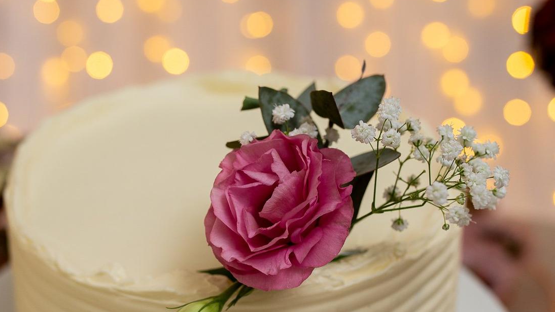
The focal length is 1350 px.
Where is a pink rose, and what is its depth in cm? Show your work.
Pixel: (279, 209)
Edges: (235, 276), (322, 149)
Apparent span = √((322 − 235)² + (276 − 149)²) = 154 px
True span ≈ 5.5 cm
Depth = focal length × true span / apparent span = 1350 × 5.5 / 154 = 48.2 cm
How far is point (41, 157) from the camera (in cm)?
63.9
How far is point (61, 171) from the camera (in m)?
0.63
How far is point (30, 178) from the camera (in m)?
0.62
